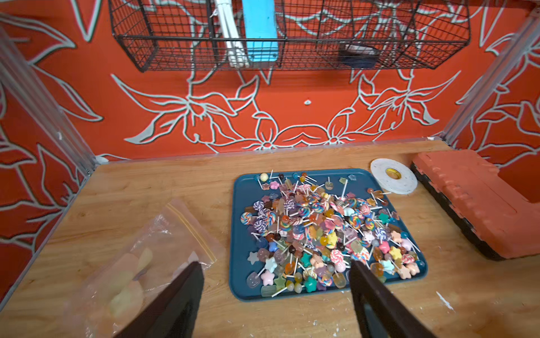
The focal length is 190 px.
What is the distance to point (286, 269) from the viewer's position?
0.339 meters

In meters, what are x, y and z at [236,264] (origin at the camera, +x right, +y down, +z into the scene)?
(-0.068, 0.177, 0.356)

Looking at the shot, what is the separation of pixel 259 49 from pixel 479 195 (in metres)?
0.563

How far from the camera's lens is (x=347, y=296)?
33.1 cm

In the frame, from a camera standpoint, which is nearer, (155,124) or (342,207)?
(342,207)

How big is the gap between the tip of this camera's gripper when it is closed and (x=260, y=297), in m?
0.280

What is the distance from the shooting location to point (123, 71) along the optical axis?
0.413 meters

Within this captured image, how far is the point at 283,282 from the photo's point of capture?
1.092 feet

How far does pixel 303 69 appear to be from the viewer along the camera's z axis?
489 mm

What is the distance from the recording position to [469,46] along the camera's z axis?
1.728 feet

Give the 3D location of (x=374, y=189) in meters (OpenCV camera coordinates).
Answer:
(0.268, 0.063, 0.500)

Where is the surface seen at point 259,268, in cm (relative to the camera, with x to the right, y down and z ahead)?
(-2.6, 18.2, 35.0)

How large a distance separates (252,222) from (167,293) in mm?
346

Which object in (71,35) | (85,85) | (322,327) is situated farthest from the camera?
(85,85)

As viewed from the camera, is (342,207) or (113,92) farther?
(113,92)

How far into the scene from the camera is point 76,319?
0.956ft

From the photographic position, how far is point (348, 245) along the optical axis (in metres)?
0.370

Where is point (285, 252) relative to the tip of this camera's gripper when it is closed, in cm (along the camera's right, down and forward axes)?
(2.3, 10.9, 26.5)

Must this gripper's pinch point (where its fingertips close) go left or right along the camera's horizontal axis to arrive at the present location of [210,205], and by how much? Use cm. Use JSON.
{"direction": "left", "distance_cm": 14.7}

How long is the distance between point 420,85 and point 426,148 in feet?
0.646

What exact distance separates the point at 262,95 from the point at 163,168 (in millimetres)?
328

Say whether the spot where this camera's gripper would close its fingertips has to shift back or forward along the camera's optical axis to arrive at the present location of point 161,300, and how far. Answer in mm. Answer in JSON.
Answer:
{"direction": "back", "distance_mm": 27}

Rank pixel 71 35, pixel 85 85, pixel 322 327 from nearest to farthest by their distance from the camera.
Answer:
pixel 322 327 < pixel 71 35 < pixel 85 85

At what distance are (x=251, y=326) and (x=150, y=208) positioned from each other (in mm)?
317

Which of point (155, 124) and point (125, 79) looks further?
point (155, 124)

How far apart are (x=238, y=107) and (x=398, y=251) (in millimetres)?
482

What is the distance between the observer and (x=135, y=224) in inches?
15.92
